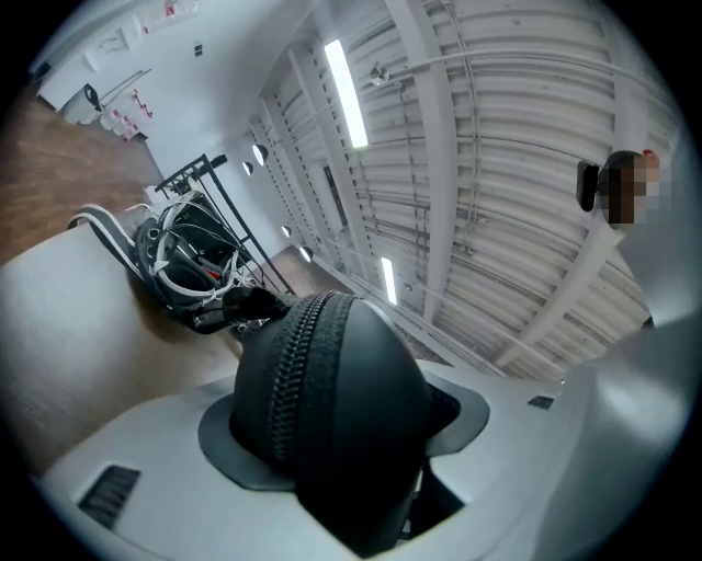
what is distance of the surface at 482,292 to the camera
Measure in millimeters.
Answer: 2039 millimeters.
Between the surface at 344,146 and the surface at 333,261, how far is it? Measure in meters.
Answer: Somewhere around 3.296 meters.
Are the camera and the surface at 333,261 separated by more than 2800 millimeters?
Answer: Yes.
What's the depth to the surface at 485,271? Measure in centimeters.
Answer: That's 182.4 centimeters.
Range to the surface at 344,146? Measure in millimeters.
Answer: 2383 millimeters or so.
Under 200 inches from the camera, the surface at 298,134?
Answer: Yes.
